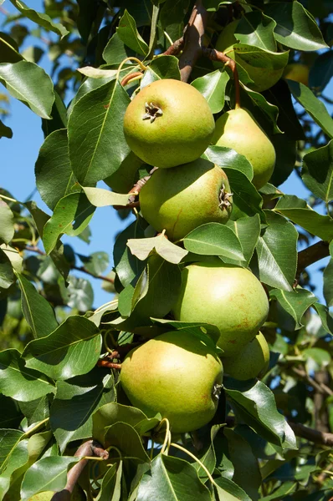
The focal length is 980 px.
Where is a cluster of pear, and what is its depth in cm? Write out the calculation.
Position in the image: (203, 282)
Opposite edges: (191, 87), (198, 425)
Size in pixels = √((198 - 191)² + (425 - 87)²) = 338 px
Real size ≈ 24.0 cm
Depth = focal length × real size / size in pixels = 980 × 24.0 / 338 = 69.6 cm
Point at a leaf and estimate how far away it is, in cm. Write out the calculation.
Position in the image: (98, 133)
Opposite edges: (88, 185), (108, 82)
Size in pixels = √((108 - 88)² + (185 - 82)²) = 105 px
Real size ≈ 8.0 cm
Depth = focal length × real size / size in pixels = 980 × 8.0 / 105 = 74.7 cm
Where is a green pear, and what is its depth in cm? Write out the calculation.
Position in the image: (174, 380)
Opposite edges: (130, 352), (217, 406)
Size in pixels = √((217 - 130)² + (406 - 352)²) = 102 px
Real size ≈ 7.0 cm
Depth = focal length × real size / size in pixels = 980 × 7.0 / 102 = 67.3 cm
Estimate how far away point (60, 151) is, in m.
0.782
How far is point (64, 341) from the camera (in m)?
0.711
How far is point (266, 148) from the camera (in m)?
0.782
